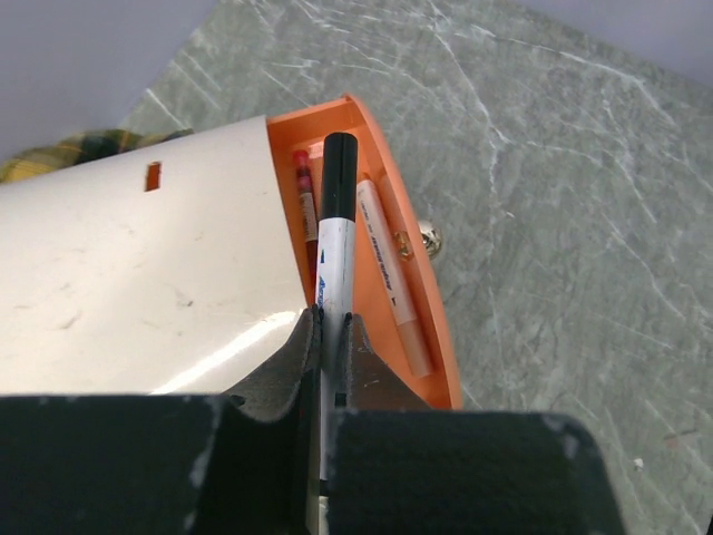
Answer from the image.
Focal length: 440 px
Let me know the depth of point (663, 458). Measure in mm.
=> Roughly 400 mm.
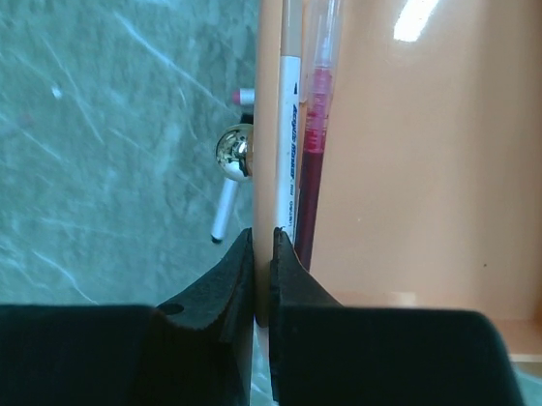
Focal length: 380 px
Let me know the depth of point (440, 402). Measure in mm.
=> Roughly 29 mm.
